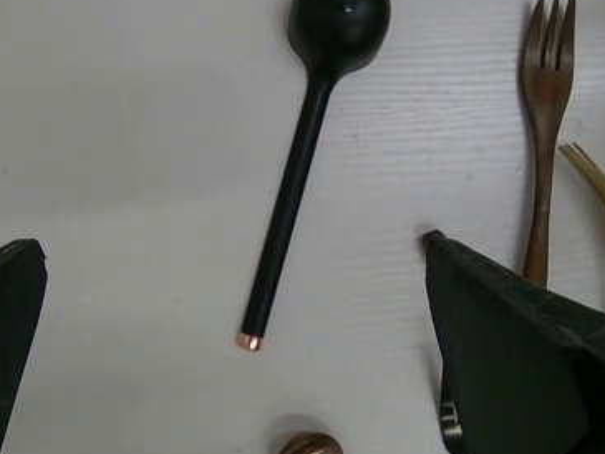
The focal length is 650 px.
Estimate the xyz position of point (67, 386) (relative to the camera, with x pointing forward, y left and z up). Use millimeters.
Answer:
(289, 106, -72)

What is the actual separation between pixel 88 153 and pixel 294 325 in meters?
0.12

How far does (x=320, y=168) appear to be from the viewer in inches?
11.63

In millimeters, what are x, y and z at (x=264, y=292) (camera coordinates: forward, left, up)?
(290, 17, -29)

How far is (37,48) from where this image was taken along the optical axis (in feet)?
0.94

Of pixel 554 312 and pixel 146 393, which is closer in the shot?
pixel 554 312

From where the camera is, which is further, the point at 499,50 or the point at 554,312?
the point at 499,50

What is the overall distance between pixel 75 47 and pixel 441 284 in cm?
22.3

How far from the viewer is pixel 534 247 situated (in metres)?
0.30

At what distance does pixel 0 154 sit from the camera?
0.29m

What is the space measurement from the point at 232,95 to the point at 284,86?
0.078ft

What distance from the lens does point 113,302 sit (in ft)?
0.95

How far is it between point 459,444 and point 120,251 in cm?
17.4

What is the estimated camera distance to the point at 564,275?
11.87 inches

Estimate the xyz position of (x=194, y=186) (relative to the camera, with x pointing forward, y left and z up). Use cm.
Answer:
(29.2, 4.9, 1.9)

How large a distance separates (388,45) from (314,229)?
9.1 centimetres

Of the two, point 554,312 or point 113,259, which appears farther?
point 113,259

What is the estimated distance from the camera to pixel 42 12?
28.8 cm

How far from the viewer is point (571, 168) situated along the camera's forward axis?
30.2 centimetres

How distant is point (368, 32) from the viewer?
27.6cm

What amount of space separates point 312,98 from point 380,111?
3.2 cm
